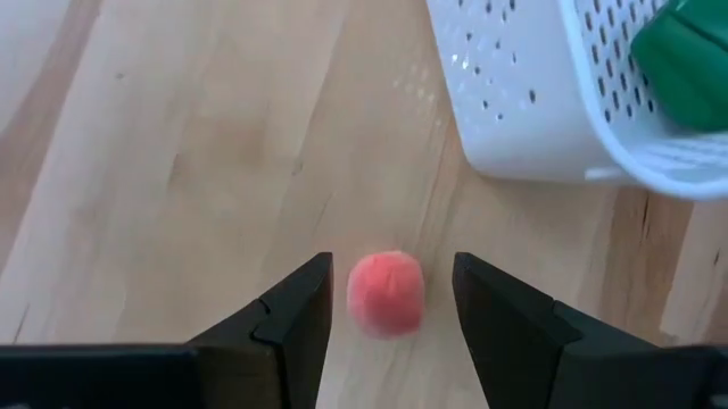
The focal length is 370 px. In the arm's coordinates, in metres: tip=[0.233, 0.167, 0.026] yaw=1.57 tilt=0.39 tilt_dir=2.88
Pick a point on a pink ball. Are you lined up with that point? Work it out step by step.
Pink ball: at (387, 292)
Going straight down, the gripper lands at: (385, 261)
Gap right in the picture ≈ 0.000 m
Gap up in the picture ≈ -0.011 m
Picture right, in the arm's axes = (cos(yaw), sin(yaw)) = (cos(1.57), sin(1.57)) = (0.001, 1.000)
Picture up, in the arm's axes = (-sin(yaw), cos(yaw)) = (-1.000, 0.001)
Move = gap right × picture right + gap up × picture up = 0.000 × (0.001, 1.000) + (-0.011) × (-1.000, 0.001) = (0.011, 0.000) m
Target = tip + move = (0.233, 0.167) + (0.011, 0.000) = (0.244, 0.167) m
Length of the move = √(0.011² + 0.000²) = 0.011 m
Lined up (within 0.02 m)? 0.011 < 0.02, so yes
